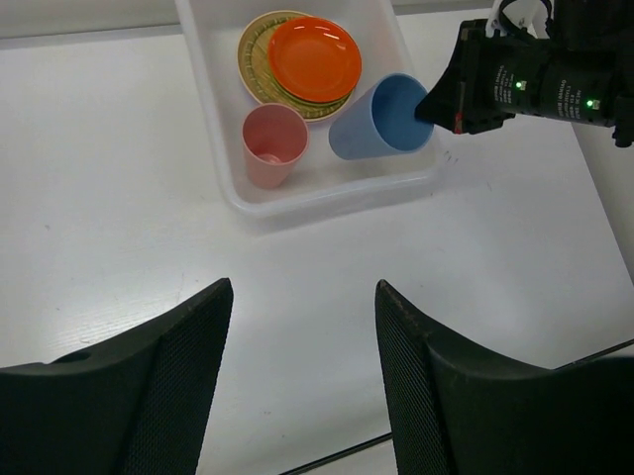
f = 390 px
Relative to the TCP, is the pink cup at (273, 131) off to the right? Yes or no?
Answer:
No.
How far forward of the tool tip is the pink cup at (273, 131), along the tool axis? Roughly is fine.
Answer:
Roughly 0.39 metres.
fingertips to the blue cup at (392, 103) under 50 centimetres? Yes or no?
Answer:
Yes.
